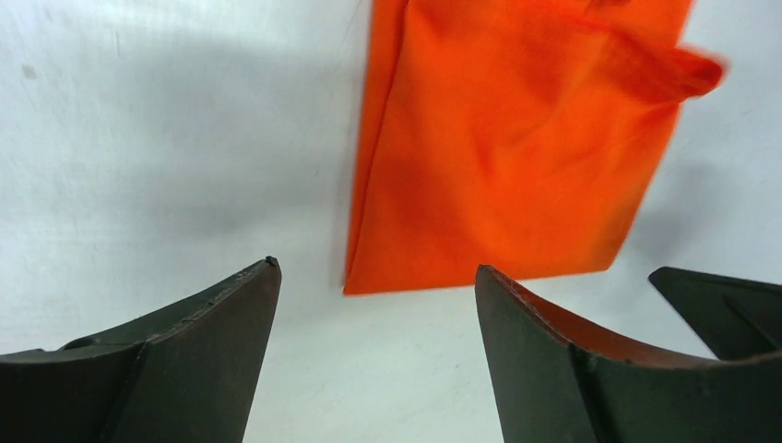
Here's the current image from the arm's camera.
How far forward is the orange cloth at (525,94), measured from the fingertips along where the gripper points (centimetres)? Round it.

12

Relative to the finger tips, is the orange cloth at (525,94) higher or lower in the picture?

higher

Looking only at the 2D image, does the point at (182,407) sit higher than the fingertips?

no

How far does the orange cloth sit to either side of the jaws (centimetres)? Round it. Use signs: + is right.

+8

